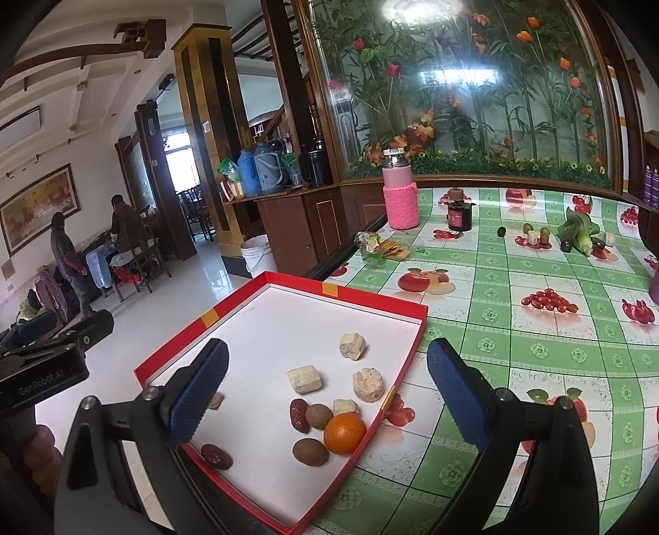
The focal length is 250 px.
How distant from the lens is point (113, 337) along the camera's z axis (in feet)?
5.792

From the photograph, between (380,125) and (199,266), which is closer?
(380,125)

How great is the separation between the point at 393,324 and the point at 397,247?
20.8 centimetres

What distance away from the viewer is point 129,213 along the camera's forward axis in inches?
86.98

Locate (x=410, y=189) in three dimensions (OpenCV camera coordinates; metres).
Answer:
(0.182, -0.180, 0.515)

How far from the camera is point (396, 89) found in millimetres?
1106

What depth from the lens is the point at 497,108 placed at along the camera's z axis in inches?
35.15

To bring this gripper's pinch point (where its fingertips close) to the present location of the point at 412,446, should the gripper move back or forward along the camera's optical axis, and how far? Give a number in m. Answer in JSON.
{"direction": "forward", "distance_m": 0.030}

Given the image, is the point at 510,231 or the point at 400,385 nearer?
the point at 400,385

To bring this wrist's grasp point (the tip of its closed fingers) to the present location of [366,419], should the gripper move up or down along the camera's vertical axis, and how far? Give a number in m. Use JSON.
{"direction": "down", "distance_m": 0.091}

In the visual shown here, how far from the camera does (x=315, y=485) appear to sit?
141 mm

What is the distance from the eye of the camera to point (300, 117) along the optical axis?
1.466 m

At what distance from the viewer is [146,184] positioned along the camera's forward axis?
3.246m

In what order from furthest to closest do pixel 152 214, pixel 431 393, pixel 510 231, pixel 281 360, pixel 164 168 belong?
pixel 152 214, pixel 164 168, pixel 510 231, pixel 281 360, pixel 431 393

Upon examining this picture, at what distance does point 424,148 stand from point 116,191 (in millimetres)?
4967

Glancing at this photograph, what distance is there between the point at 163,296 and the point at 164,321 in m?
0.611

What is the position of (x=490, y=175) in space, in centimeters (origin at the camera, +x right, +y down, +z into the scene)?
(86.1, -50.9, 106.4)

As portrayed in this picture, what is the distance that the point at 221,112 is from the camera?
1716mm

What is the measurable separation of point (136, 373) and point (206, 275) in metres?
2.570

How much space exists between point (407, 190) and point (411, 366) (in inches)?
15.88

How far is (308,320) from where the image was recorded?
1.053ft

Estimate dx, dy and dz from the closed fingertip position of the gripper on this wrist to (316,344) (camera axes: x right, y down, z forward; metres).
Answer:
(-0.013, 0.046, 0.152)

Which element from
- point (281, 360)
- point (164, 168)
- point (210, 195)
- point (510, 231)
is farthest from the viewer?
point (164, 168)

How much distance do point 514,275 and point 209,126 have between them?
7.291 ft

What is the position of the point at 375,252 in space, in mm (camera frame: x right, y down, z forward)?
(80, -33, 419)

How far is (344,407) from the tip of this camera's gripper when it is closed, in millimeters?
91

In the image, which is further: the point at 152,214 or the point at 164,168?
the point at 152,214
